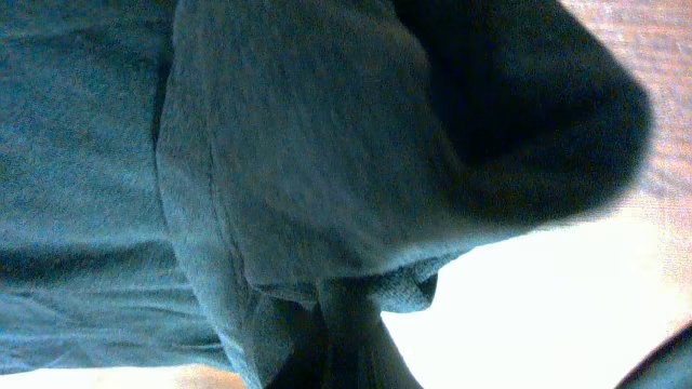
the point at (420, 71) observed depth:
10 cm
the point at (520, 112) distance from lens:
10 cm
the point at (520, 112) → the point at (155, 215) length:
13 cm
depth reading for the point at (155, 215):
13 cm
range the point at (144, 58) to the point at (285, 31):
4 cm
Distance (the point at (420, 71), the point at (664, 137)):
9 cm
